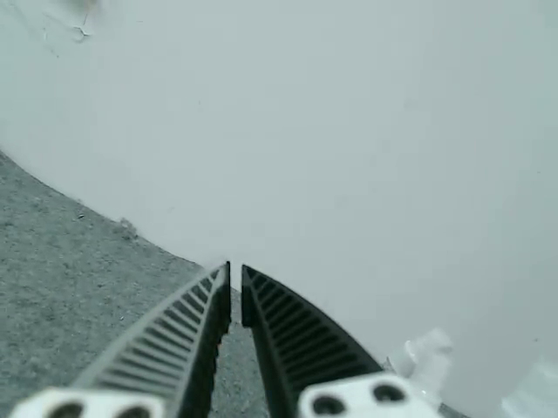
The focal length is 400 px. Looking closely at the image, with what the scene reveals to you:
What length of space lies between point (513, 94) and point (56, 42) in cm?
45.0

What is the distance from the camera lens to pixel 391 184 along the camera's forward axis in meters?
0.407

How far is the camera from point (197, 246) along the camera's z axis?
1.490ft

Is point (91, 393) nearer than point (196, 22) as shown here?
Yes

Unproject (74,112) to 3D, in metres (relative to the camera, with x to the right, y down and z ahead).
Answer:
(-0.210, -0.101, 0.424)

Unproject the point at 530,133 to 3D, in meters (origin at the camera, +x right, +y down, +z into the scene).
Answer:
(0.243, -0.069, 0.371)

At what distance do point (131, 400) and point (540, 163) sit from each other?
1.392 ft

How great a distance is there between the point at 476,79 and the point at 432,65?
1.68 inches

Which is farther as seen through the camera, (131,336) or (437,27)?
(437,27)

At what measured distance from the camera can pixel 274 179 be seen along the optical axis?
0.421m

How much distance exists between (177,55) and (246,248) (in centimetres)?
21.6

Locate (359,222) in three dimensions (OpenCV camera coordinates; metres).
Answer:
(0.096, 0.017, 0.425)

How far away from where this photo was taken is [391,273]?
0.438 metres

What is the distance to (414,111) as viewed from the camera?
37.9cm

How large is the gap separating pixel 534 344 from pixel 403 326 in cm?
14.0

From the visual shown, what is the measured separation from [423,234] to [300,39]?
23.4 centimetres

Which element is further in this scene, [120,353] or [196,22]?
[196,22]

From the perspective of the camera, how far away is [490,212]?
0.400m

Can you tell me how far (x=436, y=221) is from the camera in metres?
0.412

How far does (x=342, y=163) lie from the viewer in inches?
15.95

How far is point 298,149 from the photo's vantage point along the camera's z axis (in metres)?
0.406
